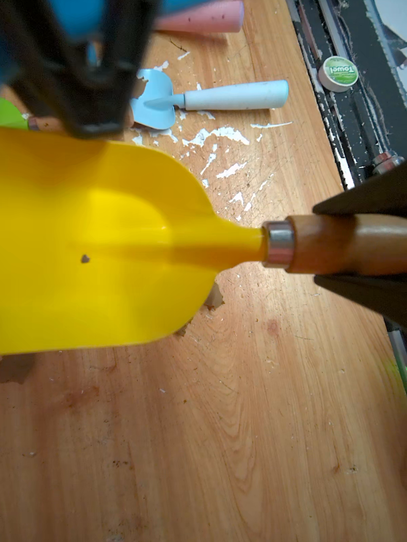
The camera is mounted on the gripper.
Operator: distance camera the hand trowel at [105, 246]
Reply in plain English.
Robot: That's 86 mm.
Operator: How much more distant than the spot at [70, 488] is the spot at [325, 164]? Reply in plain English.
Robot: About 70 mm.
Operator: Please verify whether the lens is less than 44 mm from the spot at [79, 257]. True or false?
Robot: False.
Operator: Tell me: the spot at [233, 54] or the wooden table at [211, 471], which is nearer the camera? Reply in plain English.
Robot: Pretty sure it's the wooden table at [211, 471].
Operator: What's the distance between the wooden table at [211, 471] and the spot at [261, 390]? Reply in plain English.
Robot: I'd say 74 mm.
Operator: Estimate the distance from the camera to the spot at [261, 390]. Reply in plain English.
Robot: Estimated at 223 mm.
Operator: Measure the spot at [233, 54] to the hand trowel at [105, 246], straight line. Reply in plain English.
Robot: Best guess: 314 mm.
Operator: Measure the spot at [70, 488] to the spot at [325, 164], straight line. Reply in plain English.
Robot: That's roughly 379 mm.
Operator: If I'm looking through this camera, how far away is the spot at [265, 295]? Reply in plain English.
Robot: About 232 mm from the camera.
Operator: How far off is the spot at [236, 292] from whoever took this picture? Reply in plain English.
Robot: I'd say 227 mm.
